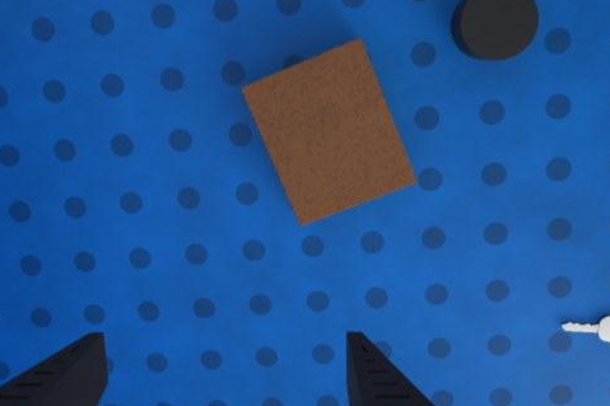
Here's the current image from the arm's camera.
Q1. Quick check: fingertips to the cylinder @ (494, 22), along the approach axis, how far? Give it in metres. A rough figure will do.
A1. 0.23

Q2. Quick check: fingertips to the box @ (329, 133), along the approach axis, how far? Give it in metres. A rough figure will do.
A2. 0.23

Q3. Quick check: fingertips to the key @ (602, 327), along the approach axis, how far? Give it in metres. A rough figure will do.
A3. 0.25

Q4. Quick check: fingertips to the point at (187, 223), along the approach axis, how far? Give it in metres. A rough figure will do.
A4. 0.27

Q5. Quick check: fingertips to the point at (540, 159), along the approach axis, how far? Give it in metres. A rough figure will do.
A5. 0.25

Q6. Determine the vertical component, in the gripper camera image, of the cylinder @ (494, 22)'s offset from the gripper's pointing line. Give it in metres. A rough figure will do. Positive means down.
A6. -0.10

